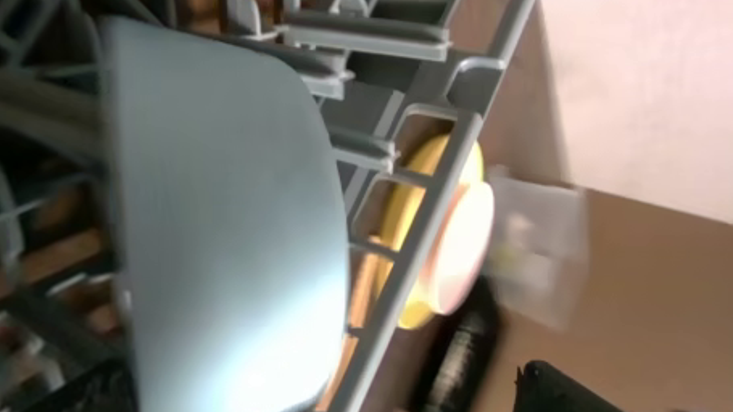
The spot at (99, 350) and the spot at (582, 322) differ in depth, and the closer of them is the spot at (99, 350).
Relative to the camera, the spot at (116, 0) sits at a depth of 7.1 inches.
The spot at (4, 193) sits 6.4 inches from the camera.
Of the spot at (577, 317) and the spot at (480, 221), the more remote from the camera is the spot at (577, 317).
